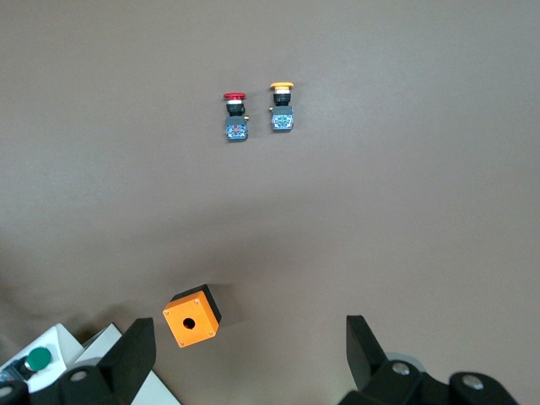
**Question:** If a report wrongly lists one of the orange box near column 191, row 314 or the green button near column 38, row 359 as the smaller, which one does it list?
A. the green button
B. the orange box
**Answer:** B

**Question:** If the arm's fingers were set just wide enough for the orange box near column 191, row 314, would they be too narrow for the green button near column 38, row 359?
A. no
B. yes
**Answer:** A

